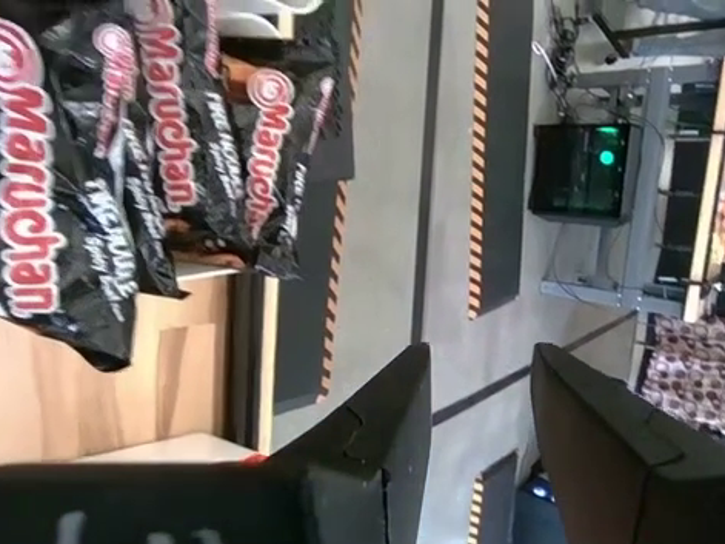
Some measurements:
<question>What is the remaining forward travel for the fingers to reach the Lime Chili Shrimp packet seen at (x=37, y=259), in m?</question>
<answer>Counting only the direction the gripper points, the Lime Chili Shrimp packet seen at (x=37, y=259) is ahead of the jaw tips by 0.07 m.</answer>
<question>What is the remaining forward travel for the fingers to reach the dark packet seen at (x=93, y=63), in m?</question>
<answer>Counting only the direction the gripper points, the dark packet seen at (x=93, y=63) is ahead of the jaw tips by 0.08 m.</answer>
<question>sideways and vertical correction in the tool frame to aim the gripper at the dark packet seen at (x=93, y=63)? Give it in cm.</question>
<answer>The in-plane displacement from the gripper axis to the dark packet seen at (x=93, y=63) amounts to 12 cm to the left and 7 cm up.</answer>
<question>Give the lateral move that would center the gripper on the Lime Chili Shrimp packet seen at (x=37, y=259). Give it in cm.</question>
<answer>Laterally, the Lime Chili Shrimp packet seen at (x=37, y=259) lies away from the gripper tips by 15 cm to the left.</answer>
